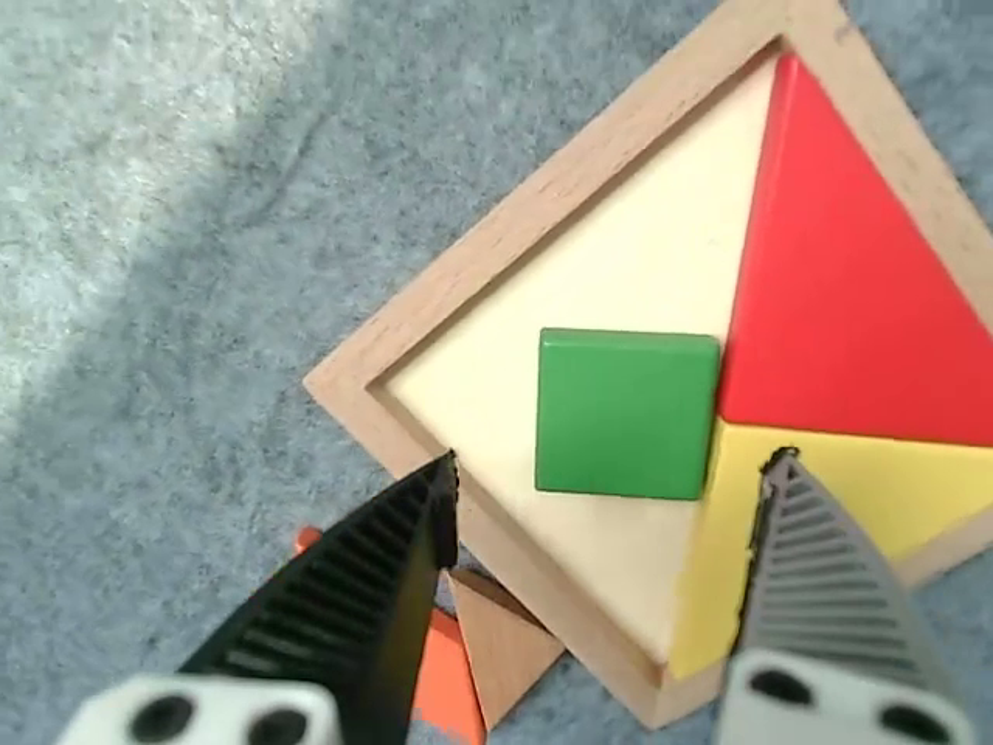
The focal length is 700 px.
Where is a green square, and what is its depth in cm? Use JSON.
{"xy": [624, 412], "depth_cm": 14.3}
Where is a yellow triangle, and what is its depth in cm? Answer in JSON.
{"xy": [894, 488], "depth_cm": 14.5}
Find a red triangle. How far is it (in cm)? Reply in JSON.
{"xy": [846, 297], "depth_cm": 13.2}
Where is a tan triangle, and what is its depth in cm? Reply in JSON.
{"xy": [506, 654], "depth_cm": 16.9}
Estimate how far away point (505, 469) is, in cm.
15.9
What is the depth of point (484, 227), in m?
0.134
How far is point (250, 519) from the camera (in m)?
0.173
